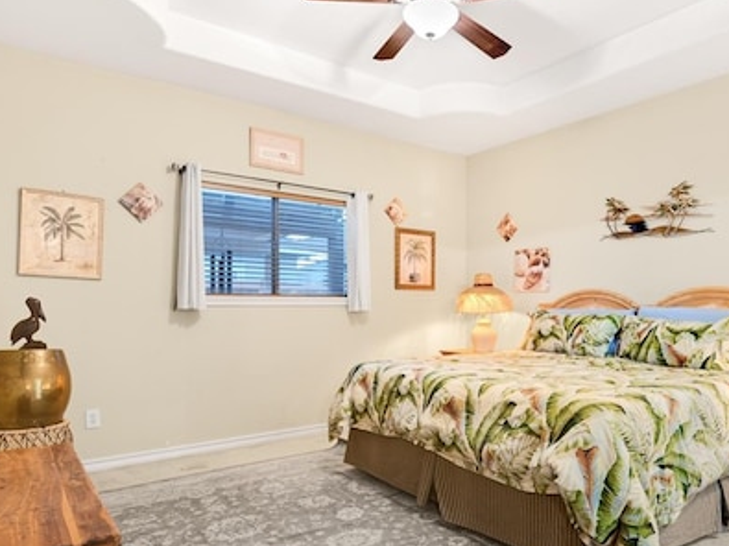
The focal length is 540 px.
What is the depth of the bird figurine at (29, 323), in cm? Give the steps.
Edge pixels: (28, 297), (28, 348)
Physical size ≈ 26.4 cm
Apparent size = 348 - 297 = 51 px
Distance from the camera = focal length * physical size / apparent size = 540 * 26.4 / 51 = 279.5 cm
